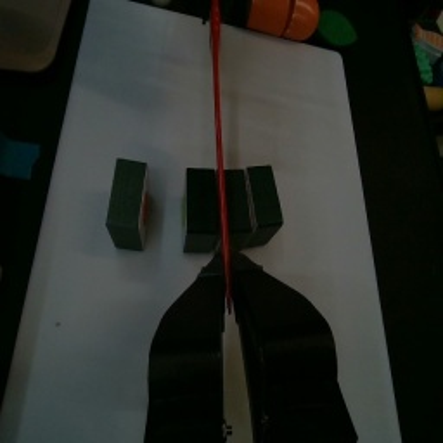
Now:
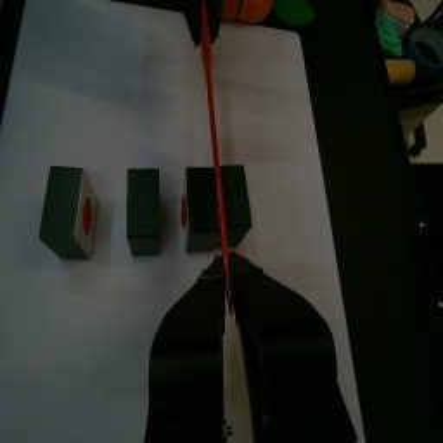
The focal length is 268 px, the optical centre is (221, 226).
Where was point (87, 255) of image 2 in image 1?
[141, 246]
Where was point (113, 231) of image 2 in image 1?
[163, 226]
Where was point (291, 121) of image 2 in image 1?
[333, 137]
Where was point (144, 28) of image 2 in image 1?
[195, 36]
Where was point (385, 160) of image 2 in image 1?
[423, 182]
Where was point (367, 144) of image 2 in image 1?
[406, 166]
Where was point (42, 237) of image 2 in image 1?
[106, 224]
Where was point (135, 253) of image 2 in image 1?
[186, 249]
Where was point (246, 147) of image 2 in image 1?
[290, 158]
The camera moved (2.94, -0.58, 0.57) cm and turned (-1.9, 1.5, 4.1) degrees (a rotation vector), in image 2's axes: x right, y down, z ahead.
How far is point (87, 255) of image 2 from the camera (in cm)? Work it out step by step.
Same point in image 1: (141, 246)
Lens distortion: small, but non-square pixels can throw off triangulation
Estimated depth ≈ 17.4 cm
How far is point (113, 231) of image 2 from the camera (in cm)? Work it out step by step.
Same point in image 1: (163, 226)
Lens distortion: small
With the camera's turn undone = (163, 226) rotated by (1.9, -1.5, -4.1) degrees = (155, 222)
Disparity in x = 155 - 113 = 42 px
Pixels from centre = 155 - 221 = -66 px
Depth = (focal length × move right - pixels from centre × move ahead) / disparity = (268 × 2.94 - (-66) × 0.57) / 42 = (787.92 - (-37.62)) / 42 = 825.54 / 42 = 19.7 cm
